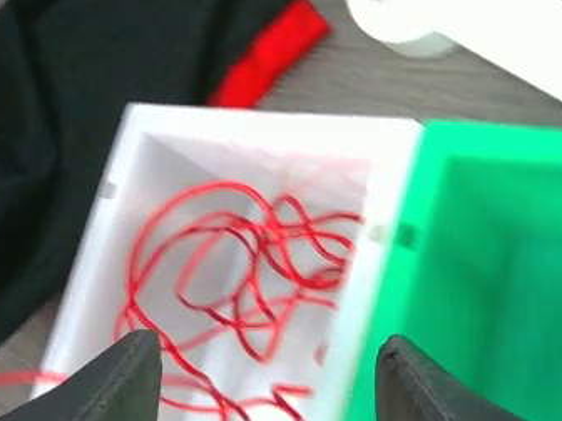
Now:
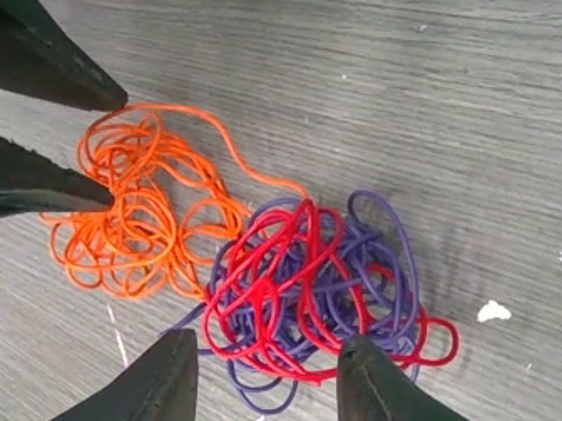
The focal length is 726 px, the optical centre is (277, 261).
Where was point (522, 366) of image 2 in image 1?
out of view
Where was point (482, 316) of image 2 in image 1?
out of view
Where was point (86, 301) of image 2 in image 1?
out of view
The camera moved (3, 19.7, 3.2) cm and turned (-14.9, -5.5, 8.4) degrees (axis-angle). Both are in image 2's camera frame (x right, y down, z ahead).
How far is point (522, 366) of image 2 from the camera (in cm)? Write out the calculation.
In image 1: out of view, so can't triangulate
Depth: about 22.2 cm
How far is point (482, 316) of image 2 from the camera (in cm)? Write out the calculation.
In image 1: out of view, so can't triangulate
Depth: about 23.0 cm
